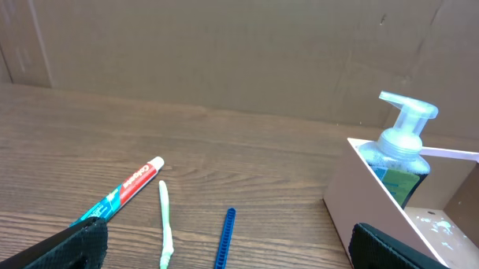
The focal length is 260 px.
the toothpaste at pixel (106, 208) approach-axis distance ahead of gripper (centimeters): 16.2
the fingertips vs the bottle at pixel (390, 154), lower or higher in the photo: lower
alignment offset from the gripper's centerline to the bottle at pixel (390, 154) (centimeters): right: 18.3, down: 6.6
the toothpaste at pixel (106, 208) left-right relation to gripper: left
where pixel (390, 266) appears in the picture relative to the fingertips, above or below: below
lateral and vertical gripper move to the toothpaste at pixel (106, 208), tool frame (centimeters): left: 14.1, down: 12.8
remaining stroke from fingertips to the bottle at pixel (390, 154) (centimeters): 18.0
